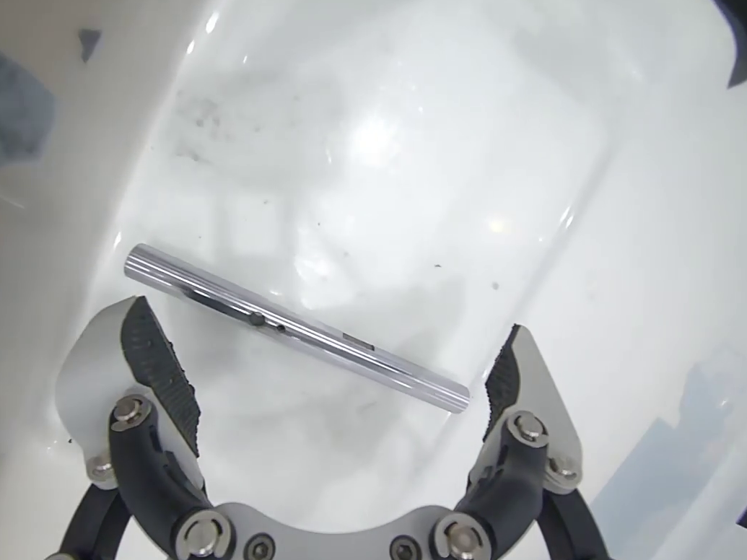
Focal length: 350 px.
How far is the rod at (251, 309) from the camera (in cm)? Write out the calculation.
Physical size ≈ 16.8 cm
Endpoints: (127, 256), (469, 402)
Size in the image = √((469 - 127)² + (402 - 256)²) = 372 px
Depth = focal length · physical size / size in the image = 350 · 16.8 / 372 = 15.8 cm
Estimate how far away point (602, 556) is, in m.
0.064
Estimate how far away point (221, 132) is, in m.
0.128
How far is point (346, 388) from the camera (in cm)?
15.9
